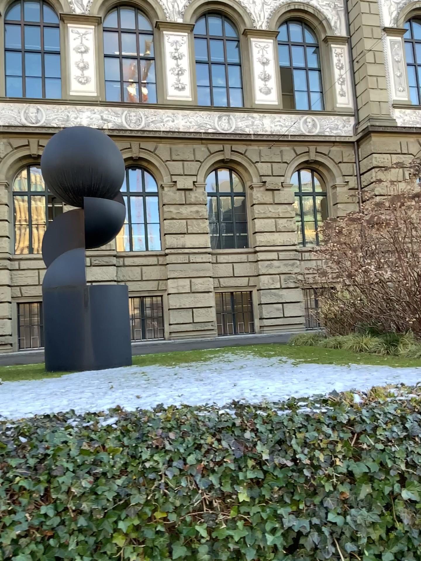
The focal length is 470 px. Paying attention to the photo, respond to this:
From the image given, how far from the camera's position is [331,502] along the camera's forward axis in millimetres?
2141

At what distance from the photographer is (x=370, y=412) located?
2477 millimetres

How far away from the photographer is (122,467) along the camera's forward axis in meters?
2.03

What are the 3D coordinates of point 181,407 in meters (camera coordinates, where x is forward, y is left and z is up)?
(2.54, 0.15, -0.73)

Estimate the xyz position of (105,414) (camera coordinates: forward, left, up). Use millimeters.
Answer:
(2438, 547, -733)

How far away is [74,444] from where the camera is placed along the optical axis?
208cm

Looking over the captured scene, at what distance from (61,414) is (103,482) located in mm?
606

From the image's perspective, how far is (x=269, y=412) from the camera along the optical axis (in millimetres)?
2408

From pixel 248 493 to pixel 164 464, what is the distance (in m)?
0.39

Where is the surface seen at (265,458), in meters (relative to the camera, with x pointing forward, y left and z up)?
(2.14, -0.26, -0.84)

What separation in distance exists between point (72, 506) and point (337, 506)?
118cm

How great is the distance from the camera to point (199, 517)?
2045 millimetres

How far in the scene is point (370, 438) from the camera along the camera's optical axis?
7.69 ft

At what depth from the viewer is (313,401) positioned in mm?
2648

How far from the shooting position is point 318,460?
222cm
